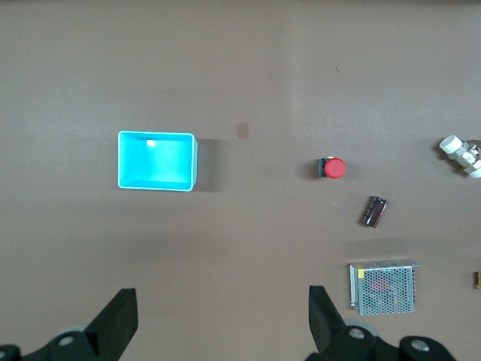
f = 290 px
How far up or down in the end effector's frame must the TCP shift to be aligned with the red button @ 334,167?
2.4 inches up

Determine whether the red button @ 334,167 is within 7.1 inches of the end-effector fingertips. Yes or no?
No

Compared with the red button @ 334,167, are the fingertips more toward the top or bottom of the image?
Bottom

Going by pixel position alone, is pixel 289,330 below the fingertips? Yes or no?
Yes

